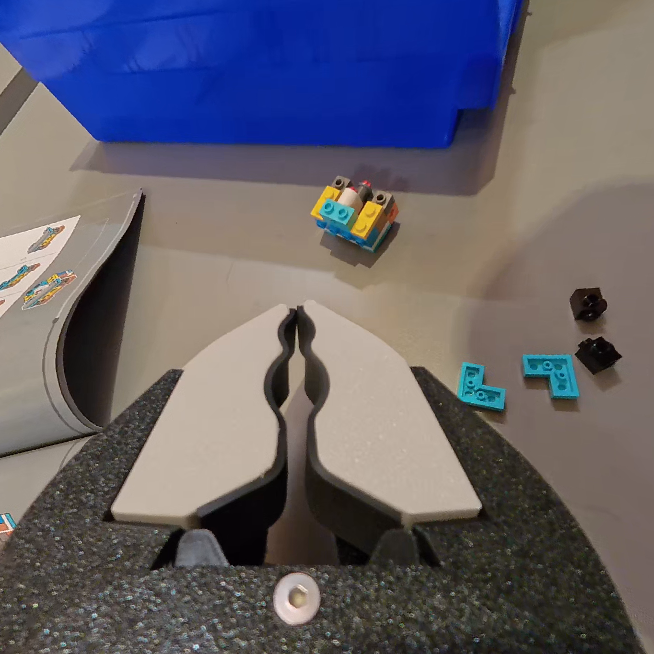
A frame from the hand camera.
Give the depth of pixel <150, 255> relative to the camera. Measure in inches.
8.8 in
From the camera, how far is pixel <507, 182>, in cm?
20.0 cm
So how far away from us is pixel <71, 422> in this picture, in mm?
156 mm
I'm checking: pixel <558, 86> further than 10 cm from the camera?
yes
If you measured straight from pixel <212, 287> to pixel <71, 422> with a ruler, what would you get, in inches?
3.6 in
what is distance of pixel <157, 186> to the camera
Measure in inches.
10.0 in
